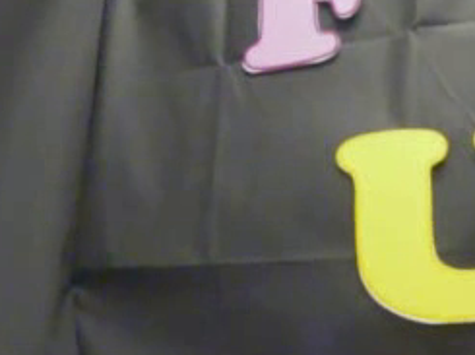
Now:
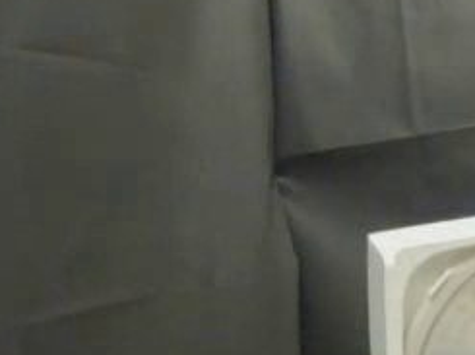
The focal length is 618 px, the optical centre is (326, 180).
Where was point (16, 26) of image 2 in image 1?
out of view
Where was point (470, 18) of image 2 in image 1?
[287, 140]
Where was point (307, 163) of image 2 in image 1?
[103, 277]
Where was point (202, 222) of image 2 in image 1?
out of view
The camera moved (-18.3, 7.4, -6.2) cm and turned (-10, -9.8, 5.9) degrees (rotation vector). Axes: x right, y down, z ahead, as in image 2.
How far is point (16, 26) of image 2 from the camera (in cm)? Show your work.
Match in image 1: out of view, so can't triangulate
Depth ≈ 78.7 cm
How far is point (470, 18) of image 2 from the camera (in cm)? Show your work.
Match in image 1: (287, 140)
Lens distortion: too large to triangulate
Depth ≈ 111.9 cm
